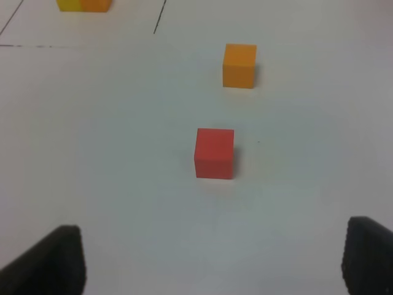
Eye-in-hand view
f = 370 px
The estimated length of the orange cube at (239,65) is 5.6 centimeters.
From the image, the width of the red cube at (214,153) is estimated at 4.0 centimeters.
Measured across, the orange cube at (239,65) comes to 4.0 centimeters.
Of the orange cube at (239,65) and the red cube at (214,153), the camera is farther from the orange cube.
